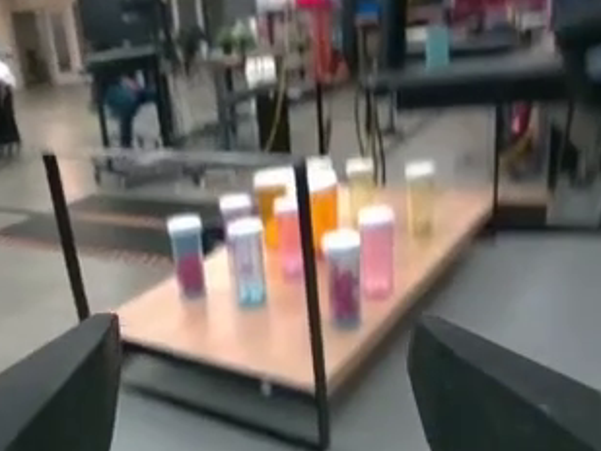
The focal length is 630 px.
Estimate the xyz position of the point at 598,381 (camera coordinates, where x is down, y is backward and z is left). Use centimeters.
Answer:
(8.8, -37.9, -16.5)

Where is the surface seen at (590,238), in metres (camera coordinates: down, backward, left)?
(0.011, -0.562, -0.238)

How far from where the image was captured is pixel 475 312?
46.4cm

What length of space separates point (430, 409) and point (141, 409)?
326 millimetres

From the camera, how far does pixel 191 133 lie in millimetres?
4166

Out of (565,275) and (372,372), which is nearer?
(372,372)

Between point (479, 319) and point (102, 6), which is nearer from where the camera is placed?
point (479, 319)

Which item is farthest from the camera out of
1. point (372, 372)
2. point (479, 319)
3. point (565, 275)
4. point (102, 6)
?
point (102, 6)

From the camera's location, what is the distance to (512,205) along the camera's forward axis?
2.163ft

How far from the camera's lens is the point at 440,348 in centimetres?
9.6

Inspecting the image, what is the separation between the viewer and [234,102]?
4051 millimetres

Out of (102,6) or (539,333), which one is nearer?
(539,333)

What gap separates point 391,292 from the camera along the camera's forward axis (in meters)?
0.490

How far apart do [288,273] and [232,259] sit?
0.047 metres

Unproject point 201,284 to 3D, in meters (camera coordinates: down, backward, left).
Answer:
(0.047, -0.493, 0.079)

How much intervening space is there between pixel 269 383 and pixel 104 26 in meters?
3.894

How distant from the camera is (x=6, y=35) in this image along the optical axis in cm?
430.8

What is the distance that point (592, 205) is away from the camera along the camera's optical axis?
0.633 meters

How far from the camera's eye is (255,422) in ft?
1.197

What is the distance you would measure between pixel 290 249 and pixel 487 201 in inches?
10.06

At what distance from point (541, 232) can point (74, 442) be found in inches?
22.21

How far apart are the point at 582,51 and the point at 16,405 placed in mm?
315

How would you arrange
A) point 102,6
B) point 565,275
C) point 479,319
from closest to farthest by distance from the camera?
point 479,319 → point 565,275 → point 102,6
